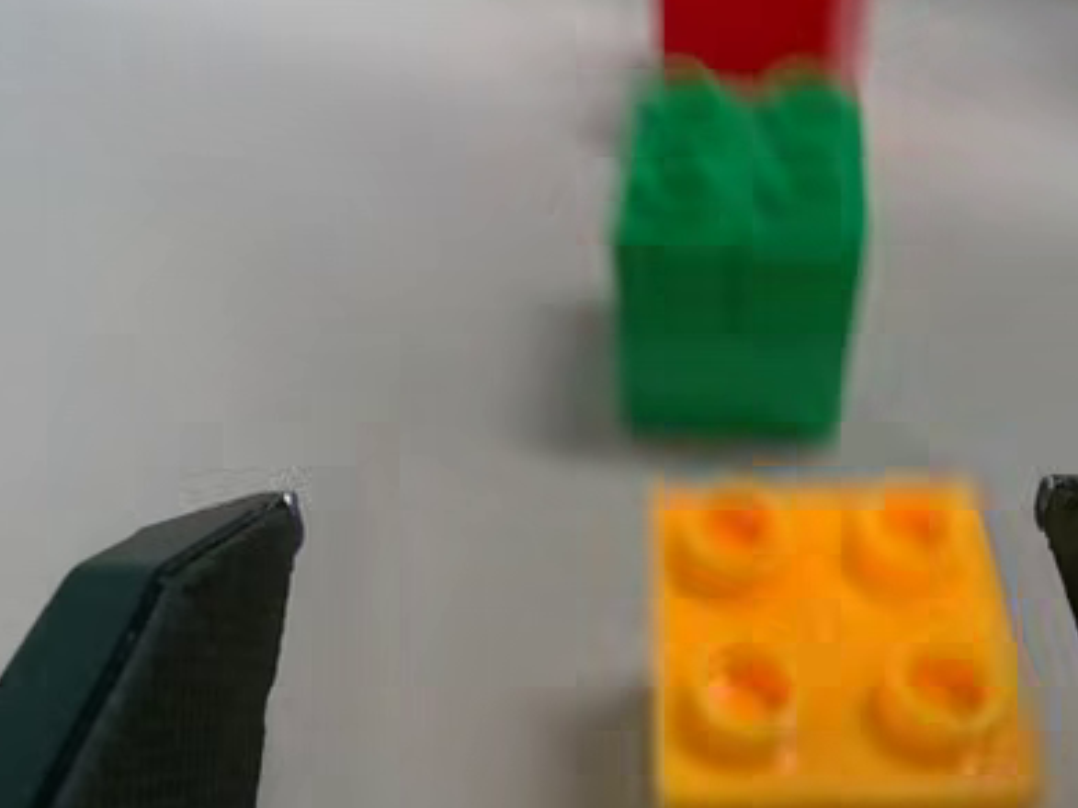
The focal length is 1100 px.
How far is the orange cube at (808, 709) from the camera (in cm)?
8.9
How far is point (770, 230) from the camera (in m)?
0.129
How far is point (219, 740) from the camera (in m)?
0.079
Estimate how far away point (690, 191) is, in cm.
13.3
